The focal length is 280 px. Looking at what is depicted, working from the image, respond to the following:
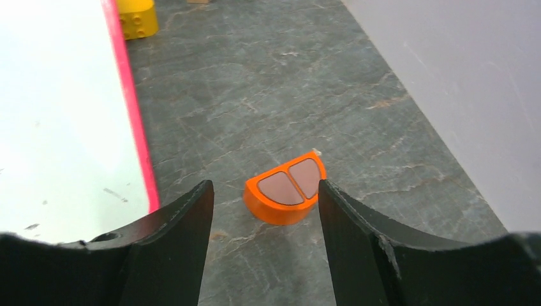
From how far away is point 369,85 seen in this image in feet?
1.09

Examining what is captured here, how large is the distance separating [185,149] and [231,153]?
41mm

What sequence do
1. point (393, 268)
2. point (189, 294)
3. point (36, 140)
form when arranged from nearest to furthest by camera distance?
point (393, 268) → point (189, 294) → point (36, 140)

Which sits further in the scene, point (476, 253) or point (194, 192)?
point (194, 192)

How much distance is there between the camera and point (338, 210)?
110 millimetres

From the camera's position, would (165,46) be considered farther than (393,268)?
Yes

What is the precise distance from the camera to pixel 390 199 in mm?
247

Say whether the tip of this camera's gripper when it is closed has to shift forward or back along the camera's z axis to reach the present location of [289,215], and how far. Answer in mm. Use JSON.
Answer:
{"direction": "forward", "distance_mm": 52}

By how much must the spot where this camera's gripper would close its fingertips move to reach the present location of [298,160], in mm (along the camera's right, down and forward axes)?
(24, -12, 68)

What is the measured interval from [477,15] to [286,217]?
277mm

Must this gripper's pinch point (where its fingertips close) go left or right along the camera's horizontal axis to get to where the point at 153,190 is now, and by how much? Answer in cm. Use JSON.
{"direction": "left", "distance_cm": 6.9}

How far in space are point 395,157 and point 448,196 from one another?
6.0cm

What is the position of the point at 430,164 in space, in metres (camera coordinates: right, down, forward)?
(0.164, 0.010, 0.278)

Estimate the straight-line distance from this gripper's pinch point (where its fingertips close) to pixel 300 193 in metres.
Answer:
0.06

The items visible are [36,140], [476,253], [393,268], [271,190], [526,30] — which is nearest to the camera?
[476,253]

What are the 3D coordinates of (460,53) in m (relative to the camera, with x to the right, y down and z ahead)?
(0.206, -0.108, 0.293)

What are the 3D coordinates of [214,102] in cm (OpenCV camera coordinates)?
(-5.6, -5.2, 28.0)

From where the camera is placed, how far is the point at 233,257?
200 millimetres

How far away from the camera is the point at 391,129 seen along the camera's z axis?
29.7 centimetres

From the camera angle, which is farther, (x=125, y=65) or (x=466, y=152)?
(x=466, y=152)

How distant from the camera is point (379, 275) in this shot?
7.1cm

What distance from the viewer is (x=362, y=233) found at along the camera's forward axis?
0.08m

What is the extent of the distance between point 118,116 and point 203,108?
123 millimetres

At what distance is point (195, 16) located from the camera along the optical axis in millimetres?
359

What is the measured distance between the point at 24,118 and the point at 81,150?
0.098 feet

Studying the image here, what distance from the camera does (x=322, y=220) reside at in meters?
0.14

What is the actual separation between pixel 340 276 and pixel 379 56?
34.2 centimetres
